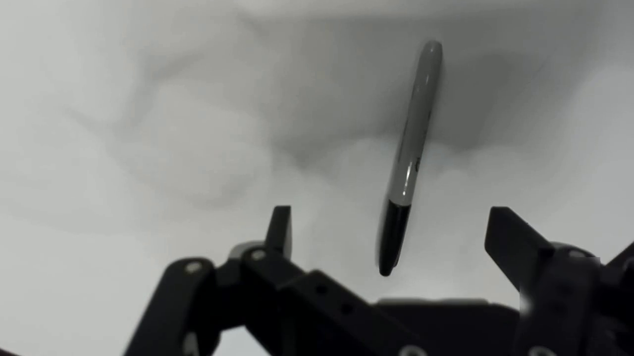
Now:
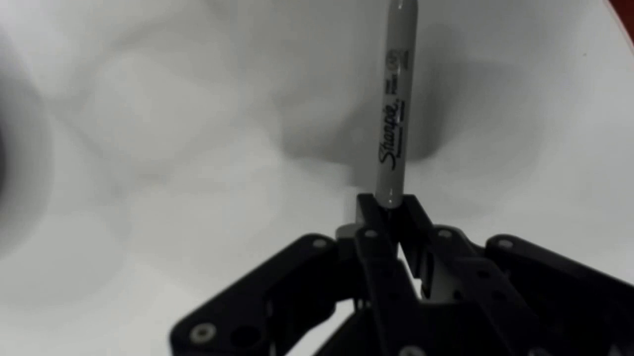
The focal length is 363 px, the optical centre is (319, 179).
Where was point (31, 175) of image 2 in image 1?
out of view
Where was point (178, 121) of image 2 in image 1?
out of view
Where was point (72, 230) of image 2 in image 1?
out of view
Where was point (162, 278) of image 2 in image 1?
out of view
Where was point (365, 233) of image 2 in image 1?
on the gripper
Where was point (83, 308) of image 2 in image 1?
out of view
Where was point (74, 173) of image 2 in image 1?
out of view
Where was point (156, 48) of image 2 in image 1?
out of view
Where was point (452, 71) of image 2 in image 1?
out of view
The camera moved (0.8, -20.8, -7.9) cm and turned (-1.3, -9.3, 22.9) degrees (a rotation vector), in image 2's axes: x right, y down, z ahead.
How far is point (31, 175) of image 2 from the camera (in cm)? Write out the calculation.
Match in image 1: out of view, so can't triangulate
Estimated depth ≈ 20.2 cm
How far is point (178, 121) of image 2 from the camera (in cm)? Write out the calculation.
Match in image 1: out of view, so can't triangulate
Estimated depth ≈ 18.9 cm
